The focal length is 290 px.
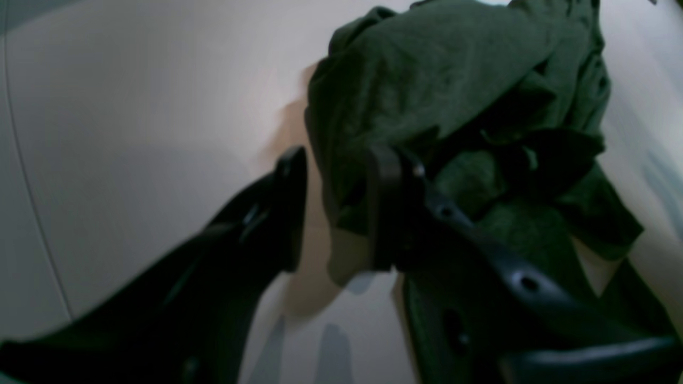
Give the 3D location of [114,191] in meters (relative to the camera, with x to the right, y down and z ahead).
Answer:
(-0.133, -0.002, 0.165)

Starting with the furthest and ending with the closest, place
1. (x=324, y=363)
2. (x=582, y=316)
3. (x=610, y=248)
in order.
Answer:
(x=610, y=248)
(x=324, y=363)
(x=582, y=316)

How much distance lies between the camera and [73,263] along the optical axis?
0.145m

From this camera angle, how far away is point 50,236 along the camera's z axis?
0.147 meters

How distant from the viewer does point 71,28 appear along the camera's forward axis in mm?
203

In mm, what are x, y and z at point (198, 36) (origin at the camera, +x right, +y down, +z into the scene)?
(-118, -126, 228)

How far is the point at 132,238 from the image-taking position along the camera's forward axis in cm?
15.6

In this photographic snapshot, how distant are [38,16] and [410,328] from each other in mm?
332

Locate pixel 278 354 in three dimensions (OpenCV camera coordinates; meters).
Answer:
(-0.035, 0.082, 0.149)

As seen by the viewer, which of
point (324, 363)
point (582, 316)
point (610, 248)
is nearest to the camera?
point (582, 316)

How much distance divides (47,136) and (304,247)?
166 mm

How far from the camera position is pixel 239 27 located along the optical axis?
0.798ft

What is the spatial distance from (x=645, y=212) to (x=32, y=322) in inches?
17.18

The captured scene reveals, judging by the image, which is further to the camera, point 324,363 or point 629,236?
point 629,236

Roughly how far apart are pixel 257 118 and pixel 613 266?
29.5 centimetres

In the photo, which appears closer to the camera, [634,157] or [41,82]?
[41,82]

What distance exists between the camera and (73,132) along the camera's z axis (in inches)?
6.82

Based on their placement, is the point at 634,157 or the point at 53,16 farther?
the point at 634,157

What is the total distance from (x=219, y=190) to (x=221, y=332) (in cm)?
12.5

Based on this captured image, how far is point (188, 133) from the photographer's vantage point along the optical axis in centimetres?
19.1

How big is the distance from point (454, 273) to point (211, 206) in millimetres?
149

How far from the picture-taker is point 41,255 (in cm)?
14.3

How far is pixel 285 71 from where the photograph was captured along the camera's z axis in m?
0.234
